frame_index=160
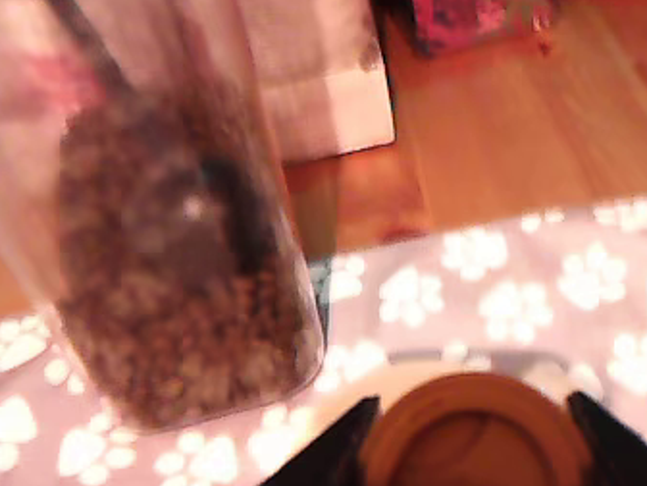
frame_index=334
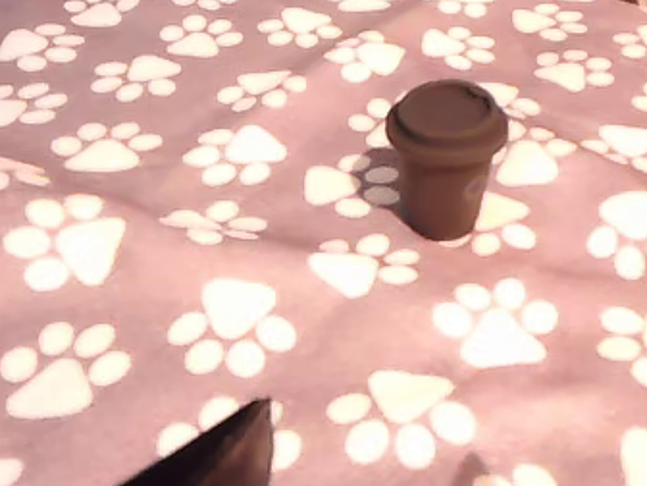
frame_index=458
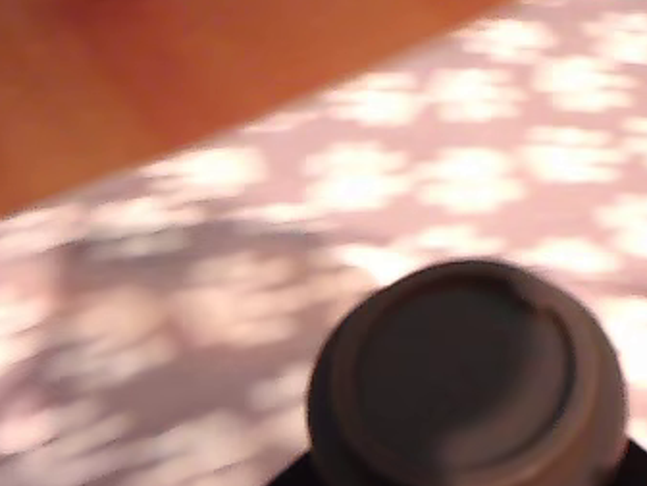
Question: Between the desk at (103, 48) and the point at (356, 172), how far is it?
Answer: Around 13 centimeters.

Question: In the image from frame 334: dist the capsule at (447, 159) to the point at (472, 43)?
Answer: Around 14 centimeters.

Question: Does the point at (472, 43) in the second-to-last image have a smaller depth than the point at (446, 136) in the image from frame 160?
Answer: Yes.

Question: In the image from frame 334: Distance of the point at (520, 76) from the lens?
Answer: Around 34 centimeters.

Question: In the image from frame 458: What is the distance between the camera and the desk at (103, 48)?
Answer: Around 38 centimeters.

